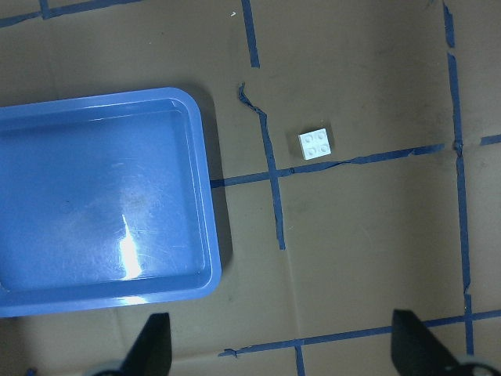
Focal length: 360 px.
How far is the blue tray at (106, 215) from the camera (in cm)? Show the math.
True size ≈ 26.4 cm
Edge pixels: (91, 97), (111, 306)
Size in pixels = sqrt((111 - 91)^2 + (306 - 97)^2) = 210 px
Depth = focal length * true size / size in pixels = 360 * 26.4 / 210 = 45.3 cm
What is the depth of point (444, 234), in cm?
47.8
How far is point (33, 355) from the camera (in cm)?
51.5
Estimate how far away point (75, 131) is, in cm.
45.9
